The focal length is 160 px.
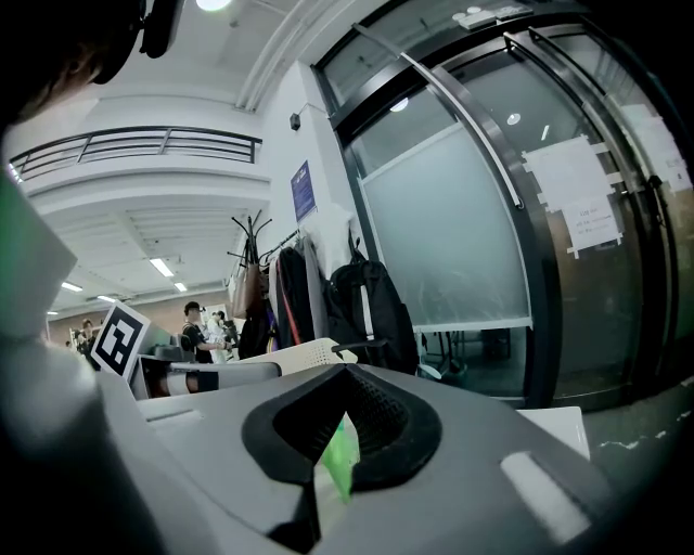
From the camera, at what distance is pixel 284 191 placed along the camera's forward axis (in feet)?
4.835

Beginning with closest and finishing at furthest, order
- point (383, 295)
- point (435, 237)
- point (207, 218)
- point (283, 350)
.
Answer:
point (283, 350) < point (383, 295) < point (435, 237) < point (207, 218)

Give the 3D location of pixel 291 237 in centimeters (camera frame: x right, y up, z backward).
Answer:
(-40.2, 31.8, -113.3)

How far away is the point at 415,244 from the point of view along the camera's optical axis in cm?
103.4

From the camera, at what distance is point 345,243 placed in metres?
0.784

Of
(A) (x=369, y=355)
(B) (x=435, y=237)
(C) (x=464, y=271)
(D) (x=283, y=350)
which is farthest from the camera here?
(B) (x=435, y=237)

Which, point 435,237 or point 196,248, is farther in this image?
point 196,248

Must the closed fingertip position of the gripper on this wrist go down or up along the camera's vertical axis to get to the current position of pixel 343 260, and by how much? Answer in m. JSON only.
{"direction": "up", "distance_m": 0.152}

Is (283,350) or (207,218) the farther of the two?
(207,218)

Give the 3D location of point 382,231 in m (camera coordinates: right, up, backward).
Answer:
(0.269, 0.381, -1.197)

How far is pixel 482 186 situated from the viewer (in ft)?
2.247

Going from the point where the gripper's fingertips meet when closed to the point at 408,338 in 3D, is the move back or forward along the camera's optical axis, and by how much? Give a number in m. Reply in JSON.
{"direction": "forward", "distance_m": 0.450}

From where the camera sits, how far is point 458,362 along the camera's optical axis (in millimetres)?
1349

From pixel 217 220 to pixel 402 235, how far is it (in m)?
2.748

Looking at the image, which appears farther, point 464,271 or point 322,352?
point 464,271

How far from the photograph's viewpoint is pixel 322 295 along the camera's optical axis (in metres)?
0.783

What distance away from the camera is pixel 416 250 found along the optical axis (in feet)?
3.391

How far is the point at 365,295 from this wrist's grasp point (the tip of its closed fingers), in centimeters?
59.2

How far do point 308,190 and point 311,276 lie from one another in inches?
31.84

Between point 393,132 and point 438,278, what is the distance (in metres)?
1.177

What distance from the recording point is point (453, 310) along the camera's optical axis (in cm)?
90.8

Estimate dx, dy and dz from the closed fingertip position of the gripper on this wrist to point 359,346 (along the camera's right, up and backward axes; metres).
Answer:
(0.030, -0.065, -0.183)

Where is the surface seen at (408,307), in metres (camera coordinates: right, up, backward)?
(0.442, -0.183, -1.132)

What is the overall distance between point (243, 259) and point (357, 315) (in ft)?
3.074

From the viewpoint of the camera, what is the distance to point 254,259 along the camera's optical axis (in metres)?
1.003

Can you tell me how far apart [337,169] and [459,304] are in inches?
50.96

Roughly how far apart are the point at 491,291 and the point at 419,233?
0.562m
